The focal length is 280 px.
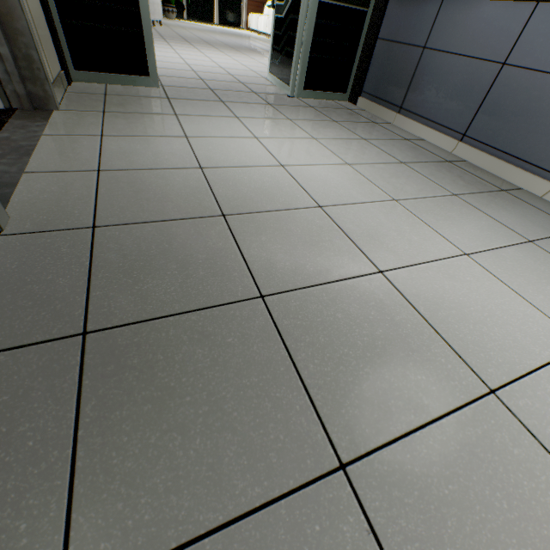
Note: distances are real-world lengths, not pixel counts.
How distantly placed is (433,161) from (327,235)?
1623 mm

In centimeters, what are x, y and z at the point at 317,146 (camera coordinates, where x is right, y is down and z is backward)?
(32, -98, -209)

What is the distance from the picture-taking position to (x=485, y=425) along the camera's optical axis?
0.69m

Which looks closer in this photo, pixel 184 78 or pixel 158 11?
pixel 184 78

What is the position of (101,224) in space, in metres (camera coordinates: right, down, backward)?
(-0.67, -0.19, -1.06)

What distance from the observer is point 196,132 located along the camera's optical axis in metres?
1.95

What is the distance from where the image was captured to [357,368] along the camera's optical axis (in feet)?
2.50

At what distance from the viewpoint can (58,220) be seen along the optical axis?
3.44 ft

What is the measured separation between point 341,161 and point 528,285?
1280 millimetres

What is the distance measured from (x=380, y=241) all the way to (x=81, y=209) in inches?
50.3

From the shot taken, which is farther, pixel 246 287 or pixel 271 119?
pixel 271 119

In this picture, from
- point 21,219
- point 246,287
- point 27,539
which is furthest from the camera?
point 21,219

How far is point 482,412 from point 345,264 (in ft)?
1.99

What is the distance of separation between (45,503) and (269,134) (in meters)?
2.26

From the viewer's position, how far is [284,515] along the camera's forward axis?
20.3 inches

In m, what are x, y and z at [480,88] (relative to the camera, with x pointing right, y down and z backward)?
(1.63, -1.48, -2.18)

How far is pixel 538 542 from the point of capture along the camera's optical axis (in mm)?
537

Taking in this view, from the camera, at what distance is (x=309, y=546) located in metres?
0.49

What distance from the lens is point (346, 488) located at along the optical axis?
0.56m

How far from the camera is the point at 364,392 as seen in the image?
713 millimetres

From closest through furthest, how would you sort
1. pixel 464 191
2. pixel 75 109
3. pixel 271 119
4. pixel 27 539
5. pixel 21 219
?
pixel 27 539 < pixel 21 219 < pixel 464 191 < pixel 75 109 < pixel 271 119

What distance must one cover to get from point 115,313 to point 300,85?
3.44 metres

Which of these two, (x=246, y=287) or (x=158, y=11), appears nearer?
(x=246, y=287)
